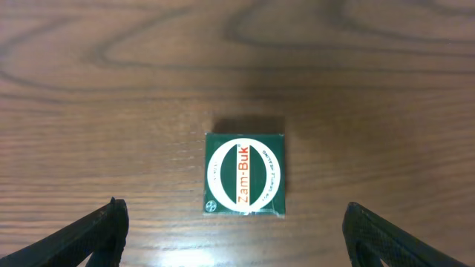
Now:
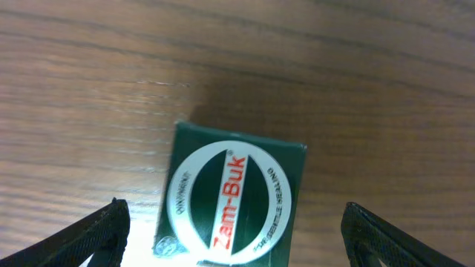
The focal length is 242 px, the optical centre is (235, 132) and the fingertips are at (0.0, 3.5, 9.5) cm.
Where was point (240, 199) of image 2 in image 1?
[249, 171]
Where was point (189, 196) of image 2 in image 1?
[219, 174]
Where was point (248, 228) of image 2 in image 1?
[256, 188]
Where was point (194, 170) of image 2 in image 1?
[220, 159]
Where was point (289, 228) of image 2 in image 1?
[281, 184]
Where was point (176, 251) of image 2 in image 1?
[217, 208]
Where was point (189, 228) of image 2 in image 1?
[222, 193]
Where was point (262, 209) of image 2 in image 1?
[263, 175]
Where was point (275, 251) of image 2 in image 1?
[275, 199]
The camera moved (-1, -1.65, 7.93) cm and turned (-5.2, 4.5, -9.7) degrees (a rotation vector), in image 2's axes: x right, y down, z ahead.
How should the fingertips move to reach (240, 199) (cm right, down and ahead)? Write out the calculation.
Match in image 1: (249, 171)
Lens distortion: small
Corrected for the turn = (249, 171) rotated by (5.2, -4.5, 9.7) degrees = (225, 149)
Parallax in y = 149 - 199 = -50 px
Pixels from centre = 149 - 132 = 17 px
Depth = (focal length * move down - pixels from centre * move ahead) / parallax = (242 * (-1.65) - 17 * 7.93) / (-50) = (-399.3 - 134.81) / (-50) = -534.11 / (-50) = 10.7 cm
Right of the camera = (x - centre x) * depth / focal length = (240 - 235) * 10.7 / 242 = 0.2 cm
Down from the camera = (y - centre y) * depth / focal length = (199 - 132) * 10.7 / 242 = 3.0 cm
From the fingertips = (right, down, depth) - fingertips = (0.2, 3.0, 10.7) - (0.0, 3.5, 9.5) = (0.2, -0.5, 1.2) cm
Between the fingers? maybe
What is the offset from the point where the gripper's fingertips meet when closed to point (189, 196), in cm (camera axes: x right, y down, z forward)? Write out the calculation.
Match in image 1: (219, 174)
Lens distortion: small
Corrected for the turn = (219, 174) rotated by (5.2, -4.5, 9.7) degrees = (195, 147)
Parallax in y = 147 - 196 = -49 px
Pixels from centre = 147 - 132 = 15 px
Depth = (focal length * move down - pixels from centre * move ahead) / parallax = (242 * (-1.65) - 15 * 7.93) / (-49) = (-399.3 - 118.95) / (-49) = -518.25 / (-49) = 10.6 cm
Right of the camera = (x - centre x) * depth / focal length = (189 - 235) * 10.6 / 242 = -2.0 cm
Down from the camera = (y - centre y) * depth / focal length = (196 - 132) * 10.6 / 242 = 2.8 cm
From the fingertips = (right, down, depth) - fingertips = (-2.0, 2.8, 10.6) - (0.0, 3.5, 9.5) = (-2.0, -0.7, 1.1) cm
Between the fingers? maybe
